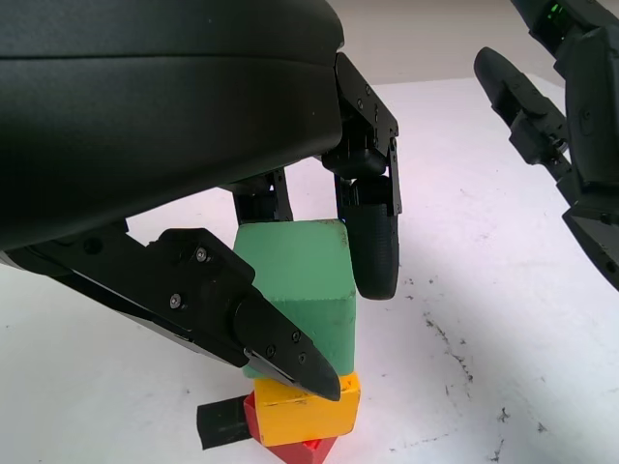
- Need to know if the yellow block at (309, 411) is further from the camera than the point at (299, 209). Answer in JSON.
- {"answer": false}
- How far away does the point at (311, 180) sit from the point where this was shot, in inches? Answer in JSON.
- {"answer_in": 17.4}
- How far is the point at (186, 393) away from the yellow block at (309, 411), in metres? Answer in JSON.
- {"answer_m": 0.124}
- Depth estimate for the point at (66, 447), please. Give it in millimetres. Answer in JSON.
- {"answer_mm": 231}
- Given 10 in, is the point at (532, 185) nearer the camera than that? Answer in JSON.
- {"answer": false}
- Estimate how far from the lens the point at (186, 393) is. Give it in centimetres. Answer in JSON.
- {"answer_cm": 25.5}
